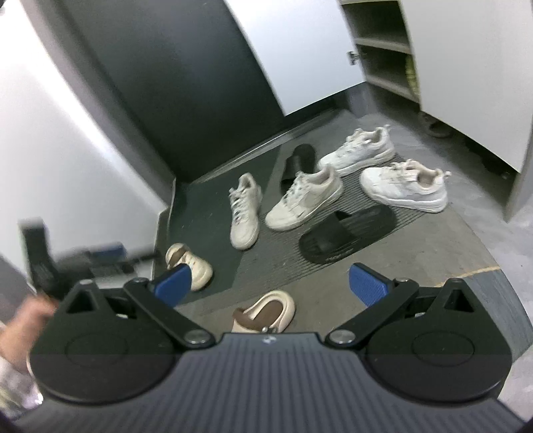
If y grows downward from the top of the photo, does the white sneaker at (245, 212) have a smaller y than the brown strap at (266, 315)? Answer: Yes
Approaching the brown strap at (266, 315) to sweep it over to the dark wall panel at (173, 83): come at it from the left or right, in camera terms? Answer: Right
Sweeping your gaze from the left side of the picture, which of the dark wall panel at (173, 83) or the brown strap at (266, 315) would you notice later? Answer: The brown strap
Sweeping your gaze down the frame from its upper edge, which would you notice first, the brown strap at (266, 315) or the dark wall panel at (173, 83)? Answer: The dark wall panel
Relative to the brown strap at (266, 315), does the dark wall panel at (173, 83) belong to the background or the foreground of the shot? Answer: The background
